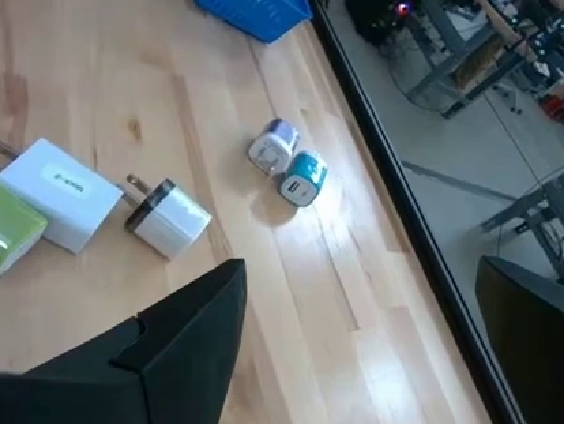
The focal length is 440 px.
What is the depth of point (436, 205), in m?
2.725
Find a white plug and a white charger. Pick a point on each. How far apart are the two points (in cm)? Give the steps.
White plug: pixel (168, 221), depth ≈ 23.7 cm
White charger: pixel (59, 187), depth ≈ 20.8 cm
Difference across the image ≈ 4.5 cm
Depth difference = 23.7 − 20.8 = 2.9 cm
Distance = √(difference across the image² + depth difference²) = √(4.5² + 2.9²) = 5.4 cm
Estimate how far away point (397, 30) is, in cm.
356.5
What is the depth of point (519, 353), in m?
0.088
